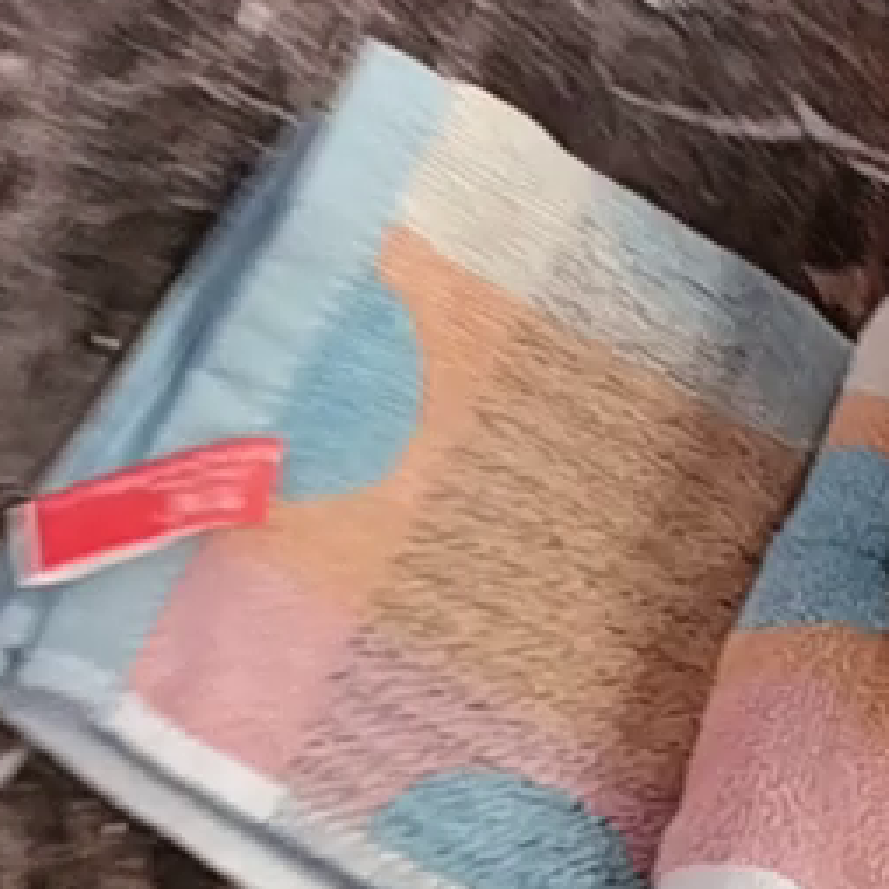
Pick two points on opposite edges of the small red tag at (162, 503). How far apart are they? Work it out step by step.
Actual size ≈ 4.1 cm
Endpoints: (14, 547), (276, 471)
Apparent size = √((276 − 14)² + (547 − 471)²) = 273 px
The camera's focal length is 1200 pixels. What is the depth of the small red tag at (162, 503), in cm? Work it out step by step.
Depth = focal length × actual size / apparent size = 1200 × 4.1 / 273 = 18.0 cm
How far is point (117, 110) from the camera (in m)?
0.217
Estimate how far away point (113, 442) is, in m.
0.190
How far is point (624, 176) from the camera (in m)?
0.228
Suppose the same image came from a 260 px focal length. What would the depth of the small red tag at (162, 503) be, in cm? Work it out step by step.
Depth = focal length × actual size / apparent size = 260 × 4.1 / 273 = 3.9 cm
